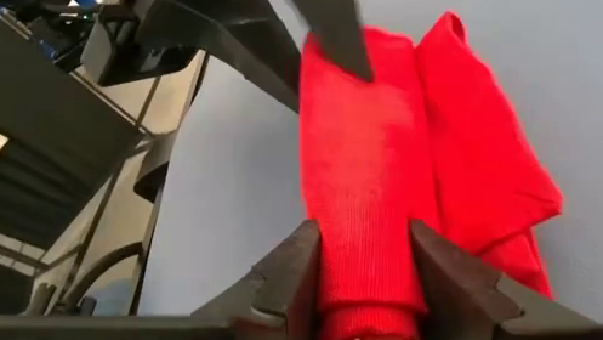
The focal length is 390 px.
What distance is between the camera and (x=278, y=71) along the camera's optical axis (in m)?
0.15

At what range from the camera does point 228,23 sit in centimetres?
14.3

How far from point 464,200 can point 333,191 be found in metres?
0.04

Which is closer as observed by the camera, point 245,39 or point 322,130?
point 322,130

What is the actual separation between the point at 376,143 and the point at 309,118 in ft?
0.07

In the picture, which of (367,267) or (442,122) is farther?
(442,122)

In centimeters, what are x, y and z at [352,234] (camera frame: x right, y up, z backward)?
(1.2, -1.5, -9.1)

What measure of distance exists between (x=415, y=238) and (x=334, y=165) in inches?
1.10

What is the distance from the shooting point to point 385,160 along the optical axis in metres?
0.10

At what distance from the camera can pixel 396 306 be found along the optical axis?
0.08 m

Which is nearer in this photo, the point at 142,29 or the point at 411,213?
the point at 411,213

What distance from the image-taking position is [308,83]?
0.398 ft

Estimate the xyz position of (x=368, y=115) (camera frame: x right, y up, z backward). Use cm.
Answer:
(2.0, 1.6, -11.2)

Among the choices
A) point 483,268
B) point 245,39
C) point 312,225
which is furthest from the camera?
point 245,39

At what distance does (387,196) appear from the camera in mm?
98

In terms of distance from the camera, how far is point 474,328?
63mm

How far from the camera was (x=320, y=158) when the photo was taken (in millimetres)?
105

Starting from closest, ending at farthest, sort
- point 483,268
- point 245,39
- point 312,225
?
point 483,268 → point 312,225 → point 245,39

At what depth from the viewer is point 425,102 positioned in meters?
0.12

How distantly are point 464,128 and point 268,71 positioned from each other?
0.07 meters

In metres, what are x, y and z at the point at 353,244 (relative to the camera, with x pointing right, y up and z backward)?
(0.012, -0.017, -0.090)
